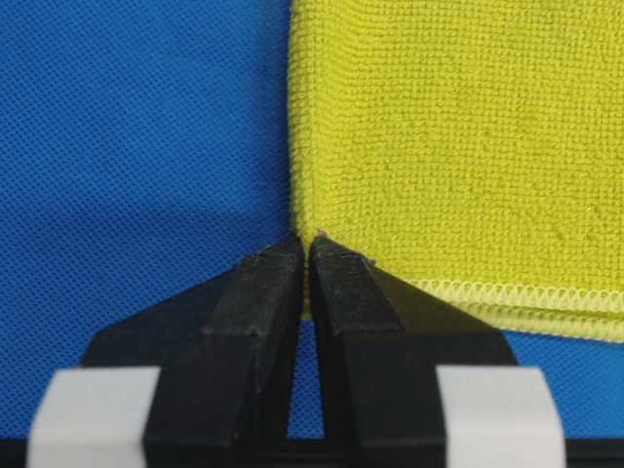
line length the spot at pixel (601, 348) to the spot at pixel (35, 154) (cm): 14
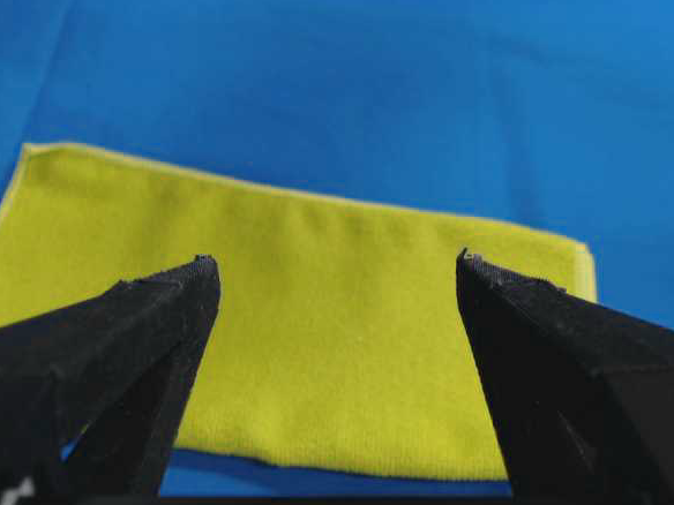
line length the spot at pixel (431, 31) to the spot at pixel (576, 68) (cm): 10
